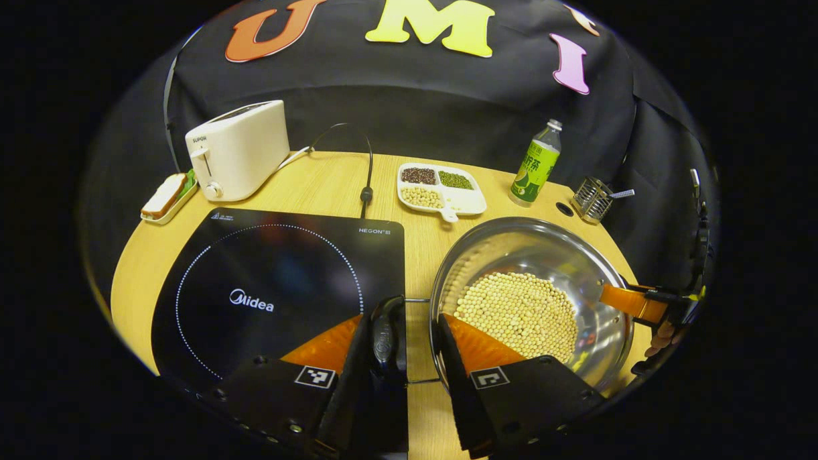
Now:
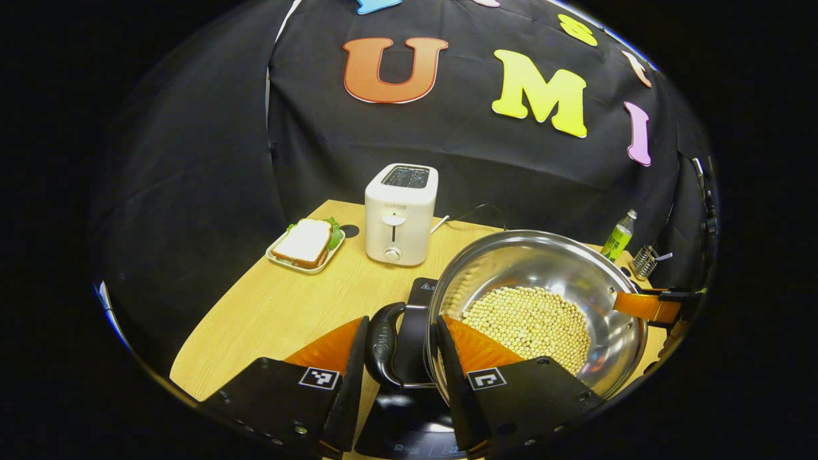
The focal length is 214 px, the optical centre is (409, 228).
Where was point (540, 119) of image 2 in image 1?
[426, 40]
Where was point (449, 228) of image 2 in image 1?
[310, 159]
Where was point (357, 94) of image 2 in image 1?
[234, 58]
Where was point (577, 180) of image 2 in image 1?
[482, 101]
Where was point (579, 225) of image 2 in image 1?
[493, 150]
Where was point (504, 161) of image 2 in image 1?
[378, 85]
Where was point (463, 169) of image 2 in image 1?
[335, 99]
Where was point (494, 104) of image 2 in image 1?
[368, 34]
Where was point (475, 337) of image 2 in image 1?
on the gripper
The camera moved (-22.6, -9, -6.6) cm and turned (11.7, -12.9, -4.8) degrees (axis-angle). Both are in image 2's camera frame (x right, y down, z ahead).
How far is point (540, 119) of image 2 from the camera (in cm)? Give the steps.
Match in image 1: (426, 40)
Lens distortion: too large to triangulate
Depth ~ 48.4 cm
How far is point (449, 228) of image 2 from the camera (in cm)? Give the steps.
Match in image 1: (310, 159)
Lens distortion: too large to triangulate
Depth ~ 56.1 cm
